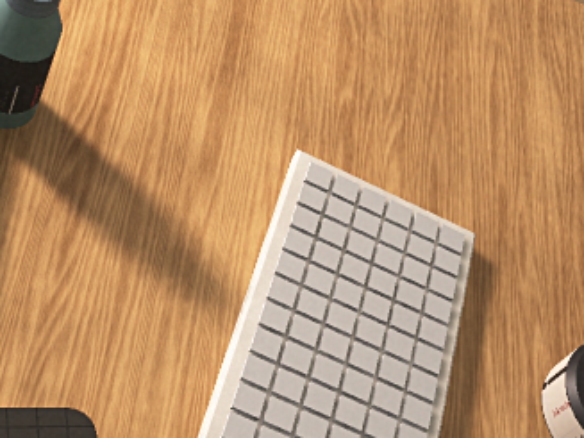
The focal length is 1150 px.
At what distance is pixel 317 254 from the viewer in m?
0.688

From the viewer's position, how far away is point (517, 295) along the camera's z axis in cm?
75.6

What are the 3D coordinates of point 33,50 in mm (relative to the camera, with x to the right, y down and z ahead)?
(-141, -91, 621)

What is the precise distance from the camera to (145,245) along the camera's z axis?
66.5 cm

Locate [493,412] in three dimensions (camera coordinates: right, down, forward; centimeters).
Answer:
(12.1, 11.6, 69.5)

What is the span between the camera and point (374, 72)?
82.5 cm

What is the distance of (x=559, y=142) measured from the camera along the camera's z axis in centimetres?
86.0

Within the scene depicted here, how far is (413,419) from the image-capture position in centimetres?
64.8

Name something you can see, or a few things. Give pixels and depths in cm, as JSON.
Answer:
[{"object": "bottle", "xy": [16, 47], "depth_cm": 61.7}]

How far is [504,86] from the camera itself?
87.2 cm

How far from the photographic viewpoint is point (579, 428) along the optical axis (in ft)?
2.218
